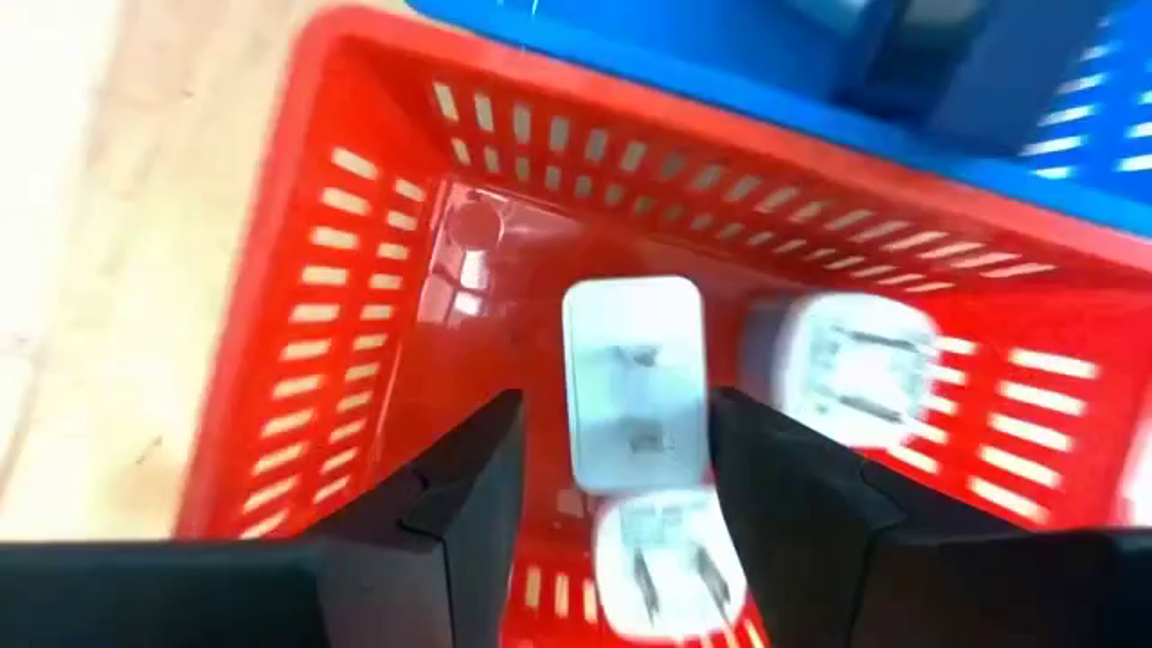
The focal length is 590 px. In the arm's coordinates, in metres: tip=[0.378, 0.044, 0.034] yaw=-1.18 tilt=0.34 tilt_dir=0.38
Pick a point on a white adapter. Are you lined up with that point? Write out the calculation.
White adapter: at (629, 368)
Going straight down, the gripper lands at: (630, 417)
Error right in the picture ≈ 0.000 m
Error up in the picture ≈ 0.010 m
Picture right, in the arm's axes = (cos(yaw), sin(yaw)) = (cos(-1.18), sin(-1.18)) = (0.381, -0.925)
Picture up, in the arm's axes = (-sin(yaw), cos(yaw)) = (0.925, 0.381)
Move = error right · picture right + error up · picture up = 0.000 · (0.381, -0.925) + 0.010 · (0.925, 0.381) = (0.009, 0.004) m
New position = tip + move = (0.378, 0.044) + (0.009, 0.004) = (0.387, 0.048) m
Length of the move = √(0.009² + 0.004²) = 0.010 m
Lined up (within 0.02 m)? 0.010 < 0.02, so yes
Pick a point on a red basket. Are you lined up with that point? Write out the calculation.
Red basket: at (342, 270)
Going straight down, the gripper lands at: (630, 417)
Error right in the picture ≈ -0.055 m
Error up in the picture ≈ 0.027 m
Picture right, in the arm's axes = (cos(yaw), sin(yaw)) = (cos(-1.18), sin(-1.18)) = (0.381, -0.925)
Picture up, in the arm's axes = (-sin(yaw), cos(yaw)) = (0.925, 0.381)
Move = error right · picture right + error up · picture up = -0.055 · (0.381, -0.925) + 0.027 · (0.925, 0.381) = (0.004, 0.061) m
New position = tip + move = (0.378, 0.044) + (0.004, 0.061) = (0.382, 0.105) m
Length of the move = √(0.004² + 0.061²) = 0.061 m
Lined up (within 0.02 m)? 0.061 ≥ 0.02, so no
